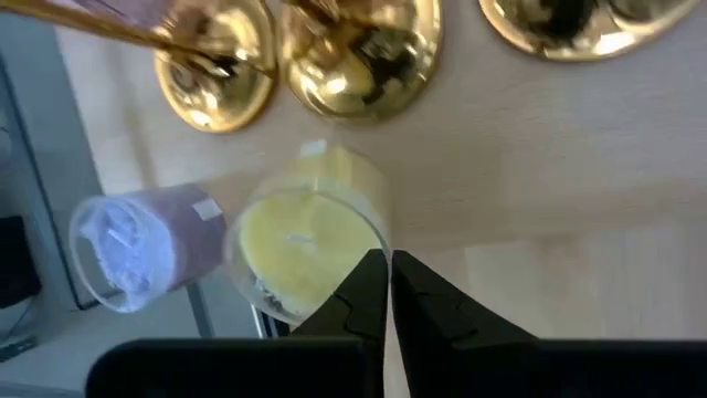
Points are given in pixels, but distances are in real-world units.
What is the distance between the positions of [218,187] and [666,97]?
0.589ft

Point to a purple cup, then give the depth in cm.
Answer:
(133, 238), 15.3 cm

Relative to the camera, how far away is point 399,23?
0.125m

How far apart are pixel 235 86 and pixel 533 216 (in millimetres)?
131

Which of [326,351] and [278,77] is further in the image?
[278,77]

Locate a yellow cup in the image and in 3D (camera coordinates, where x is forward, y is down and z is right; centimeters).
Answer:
(305, 238), at (11.7, 1.2, -1.7)

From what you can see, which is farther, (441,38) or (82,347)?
(82,347)

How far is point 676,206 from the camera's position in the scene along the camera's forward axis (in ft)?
0.364

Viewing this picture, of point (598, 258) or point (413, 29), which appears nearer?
point (413, 29)

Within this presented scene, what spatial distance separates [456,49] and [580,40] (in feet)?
0.125

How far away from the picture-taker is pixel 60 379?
213.5 cm

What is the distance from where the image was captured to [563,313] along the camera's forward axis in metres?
0.228

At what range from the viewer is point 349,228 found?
11.4cm

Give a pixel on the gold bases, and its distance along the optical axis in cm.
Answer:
(359, 61), 13.2 cm

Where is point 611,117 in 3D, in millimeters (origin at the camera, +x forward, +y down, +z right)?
(113, -27, 82)

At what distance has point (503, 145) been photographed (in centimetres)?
12.7

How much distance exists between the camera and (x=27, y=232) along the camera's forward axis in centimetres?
197.4

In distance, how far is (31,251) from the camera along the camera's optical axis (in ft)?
6.558

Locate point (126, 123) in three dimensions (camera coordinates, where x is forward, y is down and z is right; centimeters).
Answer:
(19.2, -4.3, -12.5)

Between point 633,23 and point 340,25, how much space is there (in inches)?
3.61
